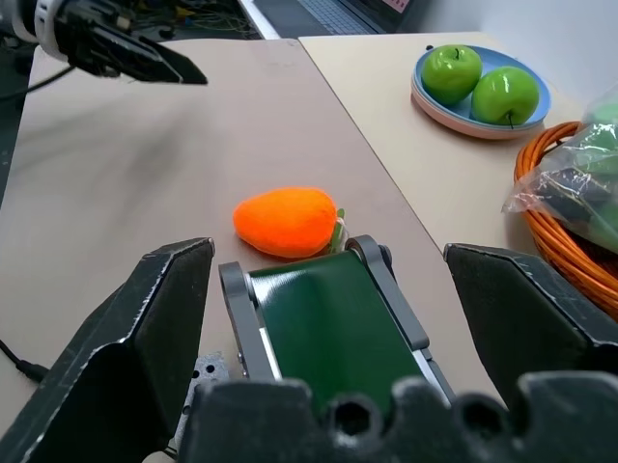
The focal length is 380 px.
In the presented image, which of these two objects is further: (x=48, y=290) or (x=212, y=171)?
(x=212, y=171)

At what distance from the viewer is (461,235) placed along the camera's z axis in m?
0.375

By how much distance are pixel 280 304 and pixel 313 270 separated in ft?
0.113

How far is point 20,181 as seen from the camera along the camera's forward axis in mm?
348

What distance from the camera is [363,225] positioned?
373mm

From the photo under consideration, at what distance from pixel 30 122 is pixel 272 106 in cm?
26.6

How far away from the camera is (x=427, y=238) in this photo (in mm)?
370

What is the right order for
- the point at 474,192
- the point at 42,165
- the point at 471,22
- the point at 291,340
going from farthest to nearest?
1. the point at 471,22
2. the point at 474,192
3. the point at 42,165
4. the point at 291,340

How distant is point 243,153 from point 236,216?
11.9cm

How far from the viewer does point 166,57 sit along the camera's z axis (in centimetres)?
32.3

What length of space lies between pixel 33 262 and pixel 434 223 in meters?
0.356

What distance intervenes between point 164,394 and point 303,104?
476 millimetres

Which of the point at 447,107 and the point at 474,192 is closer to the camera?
the point at 474,192

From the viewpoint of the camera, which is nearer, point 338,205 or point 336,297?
point 336,297

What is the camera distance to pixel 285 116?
476 mm

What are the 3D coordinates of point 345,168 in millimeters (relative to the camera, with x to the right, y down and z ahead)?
(46, -70, 428)

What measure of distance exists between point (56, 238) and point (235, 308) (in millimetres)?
191

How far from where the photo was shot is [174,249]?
81 mm

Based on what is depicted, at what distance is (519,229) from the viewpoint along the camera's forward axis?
38.8 cm

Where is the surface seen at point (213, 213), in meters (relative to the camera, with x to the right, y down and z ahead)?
(-0.084, -0.016, 0.356)

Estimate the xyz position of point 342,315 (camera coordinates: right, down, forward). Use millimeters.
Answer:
(23, 52, 236)

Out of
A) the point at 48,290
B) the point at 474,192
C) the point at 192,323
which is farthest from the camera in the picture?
the point at 474,192

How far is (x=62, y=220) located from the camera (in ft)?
1.076
